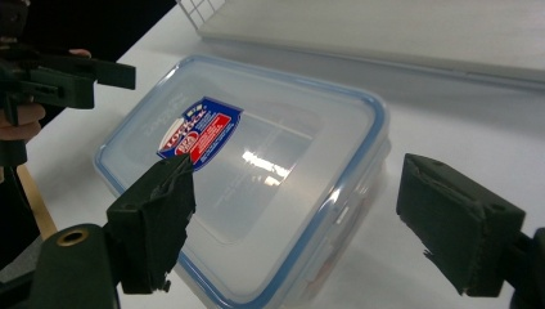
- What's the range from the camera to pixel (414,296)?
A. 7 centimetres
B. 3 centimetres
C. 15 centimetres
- C.
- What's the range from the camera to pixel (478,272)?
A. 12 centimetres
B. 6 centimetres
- B.
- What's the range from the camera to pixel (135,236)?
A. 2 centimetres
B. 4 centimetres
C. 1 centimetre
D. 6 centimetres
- D.
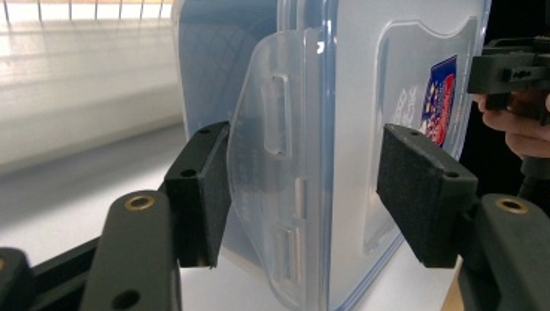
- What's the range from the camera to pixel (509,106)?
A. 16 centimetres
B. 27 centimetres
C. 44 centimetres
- B.
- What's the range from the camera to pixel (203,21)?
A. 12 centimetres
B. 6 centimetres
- A.
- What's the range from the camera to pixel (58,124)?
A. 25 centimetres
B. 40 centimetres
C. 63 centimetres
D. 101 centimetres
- A.
